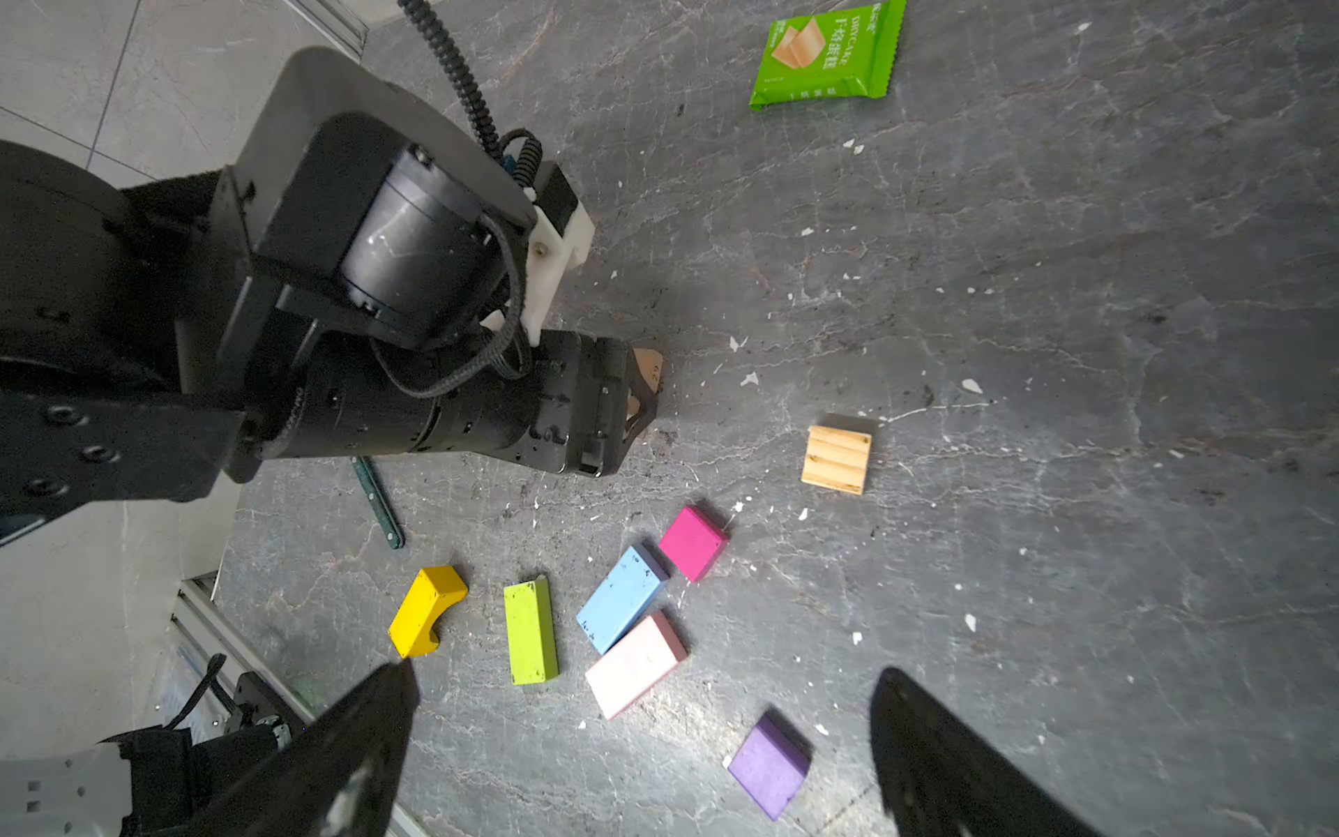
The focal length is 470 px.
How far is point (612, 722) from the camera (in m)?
0.292
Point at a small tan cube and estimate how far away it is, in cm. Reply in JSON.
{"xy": [839, 448], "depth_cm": 24.2}
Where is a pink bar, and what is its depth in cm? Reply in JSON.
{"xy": [648, 652], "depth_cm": 27.3}
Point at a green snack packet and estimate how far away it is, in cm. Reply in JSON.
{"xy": [830, 56], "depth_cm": 27.8}
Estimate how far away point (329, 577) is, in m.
0.459
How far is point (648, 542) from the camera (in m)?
0.300
